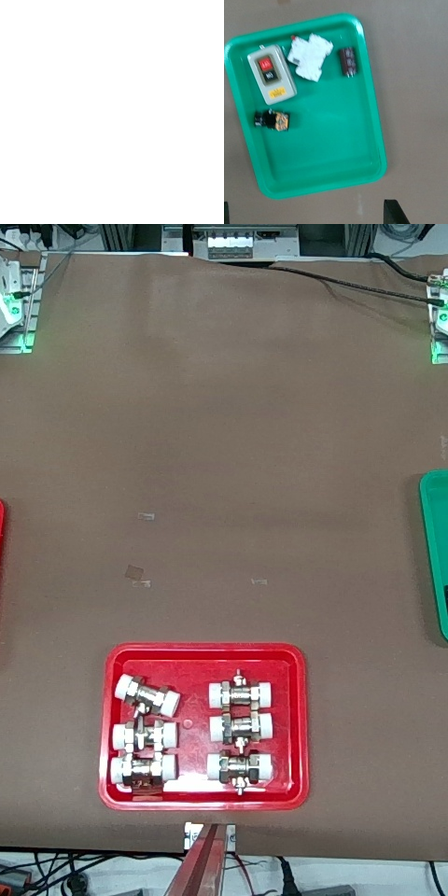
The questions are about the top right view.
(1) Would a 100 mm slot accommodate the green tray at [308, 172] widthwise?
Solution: no
